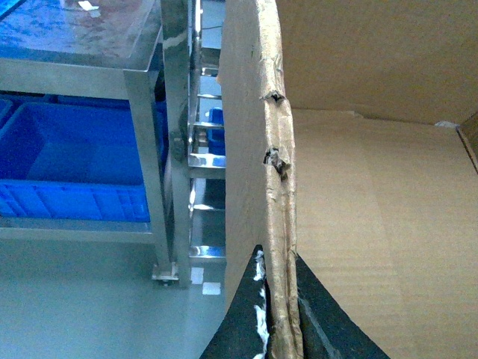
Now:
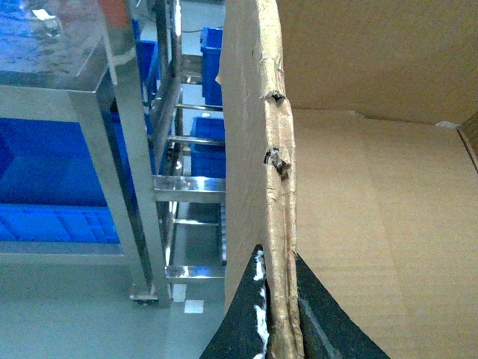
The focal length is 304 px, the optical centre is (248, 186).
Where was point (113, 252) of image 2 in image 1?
[140, 230]
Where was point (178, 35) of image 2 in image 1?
[198, 31]
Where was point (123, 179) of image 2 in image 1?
[160, 156]
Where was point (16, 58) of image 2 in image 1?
[72, 43]
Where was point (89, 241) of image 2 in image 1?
[119, 220]
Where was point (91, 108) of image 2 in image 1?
[142, 86]
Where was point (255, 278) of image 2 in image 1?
on the gripper
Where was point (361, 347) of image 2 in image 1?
on the gripper
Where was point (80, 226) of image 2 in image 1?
[112, 204]
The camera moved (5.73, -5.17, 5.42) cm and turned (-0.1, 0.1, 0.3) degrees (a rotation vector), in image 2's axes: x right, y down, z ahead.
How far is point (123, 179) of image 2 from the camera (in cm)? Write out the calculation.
Match in image 1: (160, 156)
Lens distortion: small
Corrected for the turn = (160, 156) rotated by (0.1, -0.1, -0.3) degrees = (159, 156)
Shift in x = 159 − 123 = 36 px
Pixels from centre = 159 − 248 = -89 px
Depth = (focal length × move right − pixels from centre × move ahead) ÷ shift = (304 × 5.73 − (-89) × 5.42) ÷ 36 = (1741.92 − (-482.38)) ÷ 36 = 2224.3 ÷ 36 = 61.8 cm
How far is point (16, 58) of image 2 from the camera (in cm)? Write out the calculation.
Match in image 1: (72, 43)
Lens distortion: small
Corrected for the turn = (72, 43) rotated by (0.1, -0.1, -0.3) degrees = (70, 43)
Shift in x = 70 − 16 = 54 px
Pixels from centre = 70 − 248 = -178 px
Depth = (focal length × move right − pixels from centre × move ahead) ÷ shift = (304 × 5.73 − (-178) × 5.42) ÷ 54 = (1741.92 − (-964.76)) ÷ 54 = 2706.68 ÷ 54 = 50.1 cm
